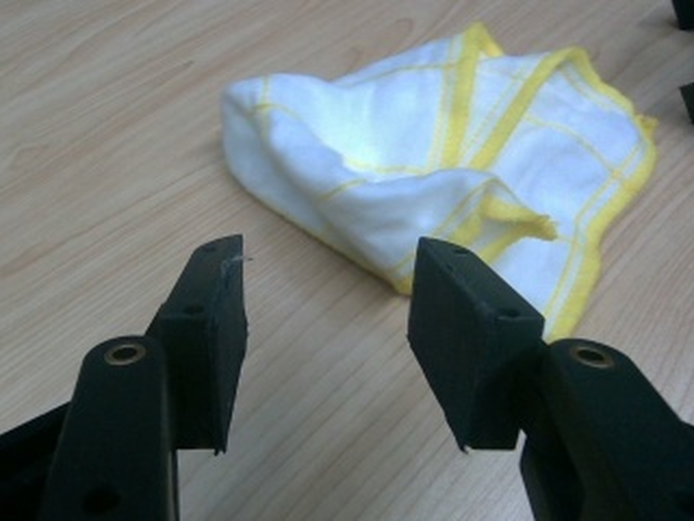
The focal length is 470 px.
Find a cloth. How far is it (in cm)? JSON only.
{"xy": [476, 146], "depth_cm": 18.4}
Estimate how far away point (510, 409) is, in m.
0.076
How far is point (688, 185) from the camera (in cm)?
20.3
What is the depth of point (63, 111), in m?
0.249
